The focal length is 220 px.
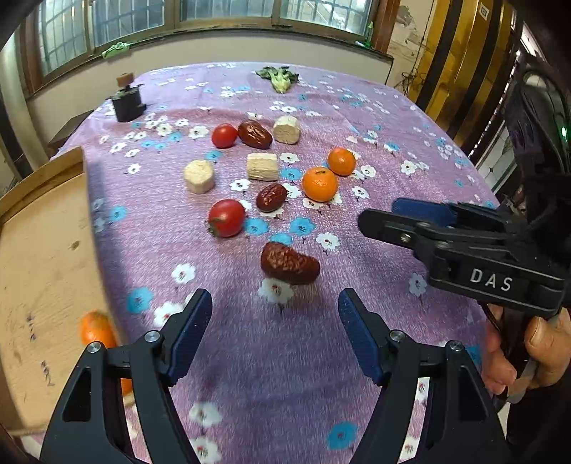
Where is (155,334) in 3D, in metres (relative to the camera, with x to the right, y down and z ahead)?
(-0.048, 0.040, 0.072)

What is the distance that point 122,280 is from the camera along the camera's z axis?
148 mm

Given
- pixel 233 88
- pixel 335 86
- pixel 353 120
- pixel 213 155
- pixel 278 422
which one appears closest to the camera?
pixel 278 422

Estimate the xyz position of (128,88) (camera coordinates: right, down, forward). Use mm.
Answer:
(-269, -267, 269)

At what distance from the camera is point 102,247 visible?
16.2 cm

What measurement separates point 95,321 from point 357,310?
15.7cm

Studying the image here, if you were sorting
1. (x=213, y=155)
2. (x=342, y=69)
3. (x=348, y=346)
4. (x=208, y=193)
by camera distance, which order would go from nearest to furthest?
(x=348, y=346)
(x=208, y=193)
(x=213, y=155)
(x=342, y=69)

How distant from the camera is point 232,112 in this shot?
0.288 meters

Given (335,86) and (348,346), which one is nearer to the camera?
(348,346)

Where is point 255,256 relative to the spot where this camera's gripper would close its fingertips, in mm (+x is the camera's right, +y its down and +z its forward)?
(-15, -17, 45)

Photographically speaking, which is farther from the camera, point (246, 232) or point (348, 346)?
point (246, 232)

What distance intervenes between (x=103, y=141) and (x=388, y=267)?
1.411 feet

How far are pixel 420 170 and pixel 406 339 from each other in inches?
11.41

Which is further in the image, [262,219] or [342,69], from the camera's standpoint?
[342,69]

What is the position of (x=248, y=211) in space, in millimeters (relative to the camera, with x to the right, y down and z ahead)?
(-24, -21, 203)

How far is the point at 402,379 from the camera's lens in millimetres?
50

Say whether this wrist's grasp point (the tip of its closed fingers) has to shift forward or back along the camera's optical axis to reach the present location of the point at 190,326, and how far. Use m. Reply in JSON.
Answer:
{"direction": "back", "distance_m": 0.045}

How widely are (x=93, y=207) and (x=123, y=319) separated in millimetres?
142

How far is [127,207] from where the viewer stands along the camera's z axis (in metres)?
0.191

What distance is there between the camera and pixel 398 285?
17.2cm

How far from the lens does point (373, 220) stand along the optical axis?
128 millimetres

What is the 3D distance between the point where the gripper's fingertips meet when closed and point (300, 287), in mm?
40

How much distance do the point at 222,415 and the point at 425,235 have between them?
0.526ft

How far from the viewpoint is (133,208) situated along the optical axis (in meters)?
0.191

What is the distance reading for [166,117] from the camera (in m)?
0.296

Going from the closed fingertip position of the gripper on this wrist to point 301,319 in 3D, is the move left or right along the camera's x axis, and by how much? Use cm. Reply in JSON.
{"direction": "right", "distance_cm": 1.9}
